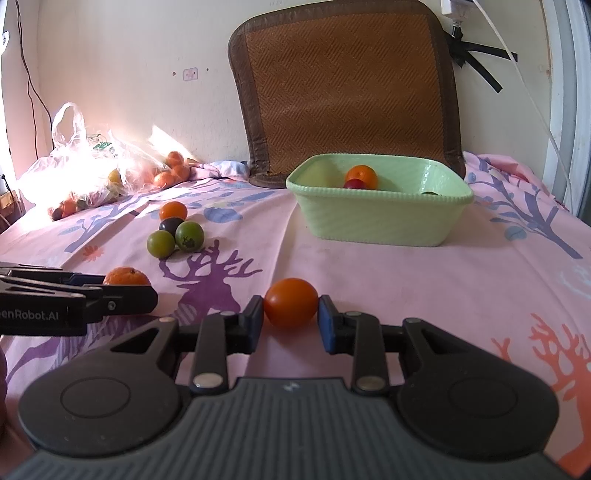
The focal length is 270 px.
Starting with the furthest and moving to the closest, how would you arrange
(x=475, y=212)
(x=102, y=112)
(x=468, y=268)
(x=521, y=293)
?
(x=102, y=112) > (x=475, y=212) > (x=468, y=268) > (x=521, y=293)

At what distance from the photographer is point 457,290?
0.174m

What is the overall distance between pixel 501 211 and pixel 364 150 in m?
0.256

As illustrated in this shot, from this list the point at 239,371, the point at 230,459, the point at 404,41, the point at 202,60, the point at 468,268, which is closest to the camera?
the point at 230,459

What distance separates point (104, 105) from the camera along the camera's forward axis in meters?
0.500

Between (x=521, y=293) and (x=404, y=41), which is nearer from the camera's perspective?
(x=521, y=293)

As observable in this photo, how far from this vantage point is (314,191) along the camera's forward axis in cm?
21.8

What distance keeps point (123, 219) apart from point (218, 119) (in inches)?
10.96

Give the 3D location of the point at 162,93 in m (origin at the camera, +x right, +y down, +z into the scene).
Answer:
(-0.267, -0.303, 0.476)

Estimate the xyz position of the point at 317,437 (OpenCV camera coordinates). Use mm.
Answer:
(5, 35, 39)

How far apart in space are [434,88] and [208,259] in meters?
0.440

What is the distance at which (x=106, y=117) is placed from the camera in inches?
20.31

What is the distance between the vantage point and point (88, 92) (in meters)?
0.486

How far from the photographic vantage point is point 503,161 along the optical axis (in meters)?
0.387

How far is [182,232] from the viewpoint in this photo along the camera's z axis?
245mm

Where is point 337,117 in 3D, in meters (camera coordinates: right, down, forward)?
(0.081, -0.204, 0.435)

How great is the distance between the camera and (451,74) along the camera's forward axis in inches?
13.84

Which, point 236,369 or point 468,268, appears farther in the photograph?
point 468,268

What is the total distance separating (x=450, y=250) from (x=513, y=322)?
9.5 centimetres

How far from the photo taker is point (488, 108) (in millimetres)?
378

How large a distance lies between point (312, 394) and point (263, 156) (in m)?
0.487

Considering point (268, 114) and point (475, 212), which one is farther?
point (268, 114)

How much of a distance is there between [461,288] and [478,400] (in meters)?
0.159
